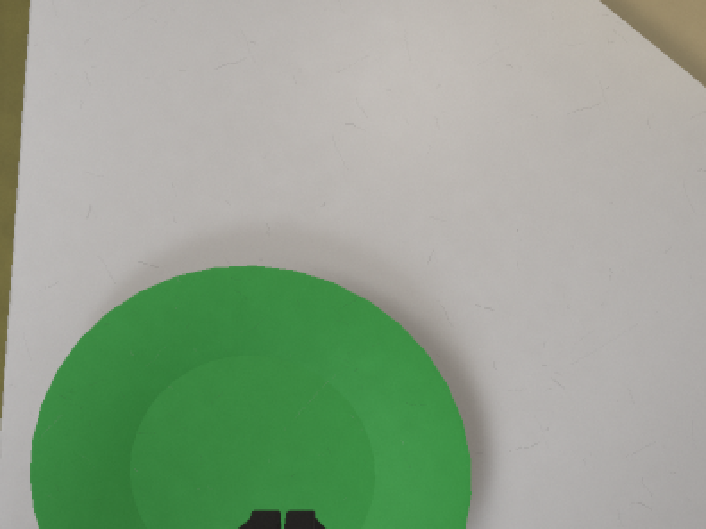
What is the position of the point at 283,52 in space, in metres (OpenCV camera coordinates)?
(-0.035, -0.105, 0.333)

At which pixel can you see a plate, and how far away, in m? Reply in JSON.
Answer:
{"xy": [245, 433], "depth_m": 0.352}

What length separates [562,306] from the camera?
35.2cm

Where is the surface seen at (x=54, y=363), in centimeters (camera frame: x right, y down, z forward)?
(-15.9, 5.3, 34.9)

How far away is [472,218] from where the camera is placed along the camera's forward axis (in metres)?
0.345

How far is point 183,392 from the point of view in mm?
348

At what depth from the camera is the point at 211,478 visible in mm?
354

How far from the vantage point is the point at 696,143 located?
344 mm

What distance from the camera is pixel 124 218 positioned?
340 mm

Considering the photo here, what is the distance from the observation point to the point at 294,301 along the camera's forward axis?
33.4 centimetres

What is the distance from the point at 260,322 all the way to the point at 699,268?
0.741 ft

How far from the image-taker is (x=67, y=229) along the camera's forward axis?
34.0 centimetres

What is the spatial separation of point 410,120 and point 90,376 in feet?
0.681
